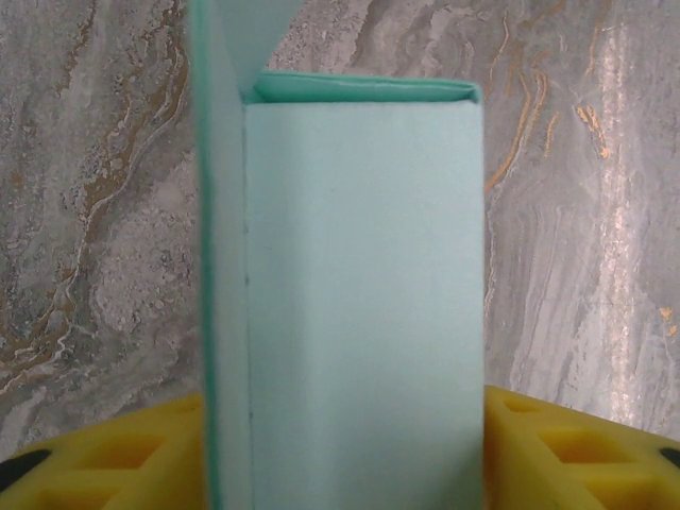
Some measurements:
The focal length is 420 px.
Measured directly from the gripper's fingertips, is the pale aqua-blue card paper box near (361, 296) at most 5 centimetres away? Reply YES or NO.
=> YES
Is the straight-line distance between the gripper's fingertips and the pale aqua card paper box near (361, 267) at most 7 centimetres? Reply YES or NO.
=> YES
